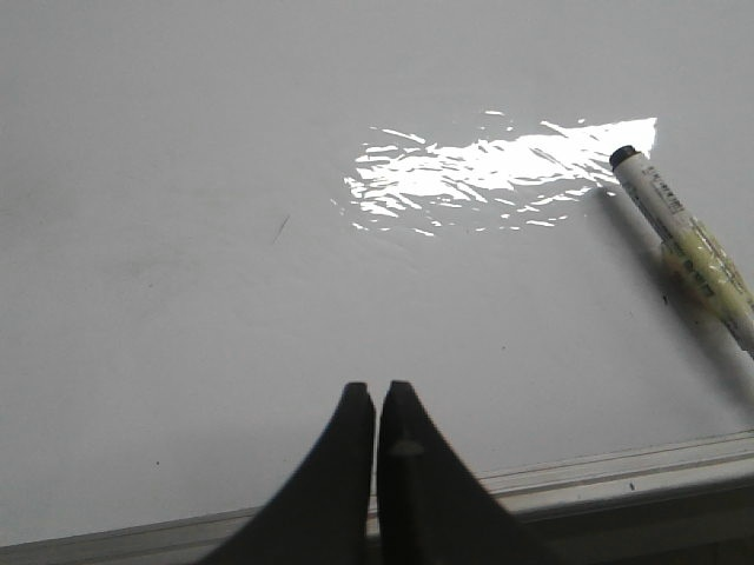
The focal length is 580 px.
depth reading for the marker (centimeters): 26.0
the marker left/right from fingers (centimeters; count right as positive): 14.2
